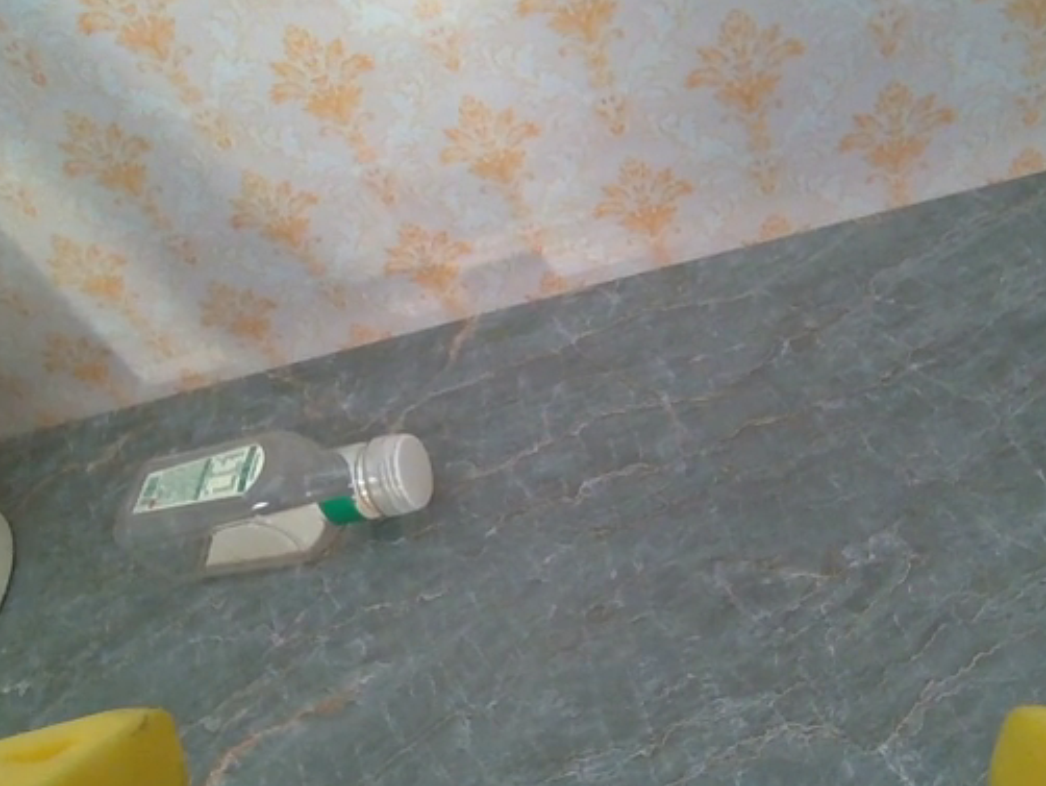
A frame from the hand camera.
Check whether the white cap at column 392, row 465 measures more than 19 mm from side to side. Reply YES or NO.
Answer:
YES.
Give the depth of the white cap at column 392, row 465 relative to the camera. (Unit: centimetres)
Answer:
39.8 cm.
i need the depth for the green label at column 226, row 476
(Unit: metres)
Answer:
0.412 m.
